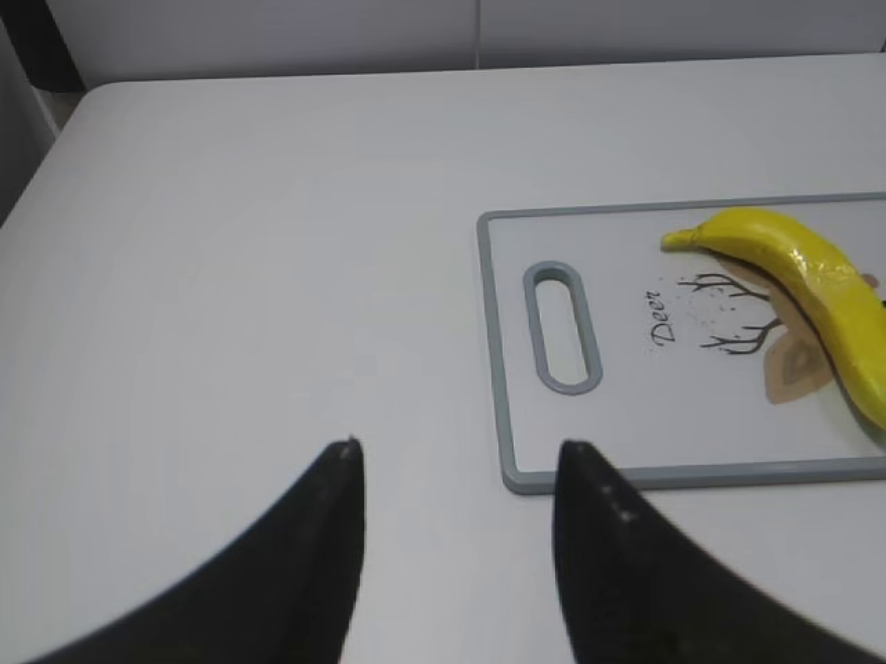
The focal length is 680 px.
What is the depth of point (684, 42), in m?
0.666
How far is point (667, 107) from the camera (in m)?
0.607
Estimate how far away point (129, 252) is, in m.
0.509
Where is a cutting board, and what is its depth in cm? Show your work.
Position in the image: (674, 360)
Edges: (490, 353), (817, 338)
Apparent size = sqrt((817 - 490)^2 + (353 - 338)^2) = 327 px
Actual size: about 20.1 cm
Depth = focal length * actual size / apparent size = 680 * 20.1 / 327 = 41.8 cm
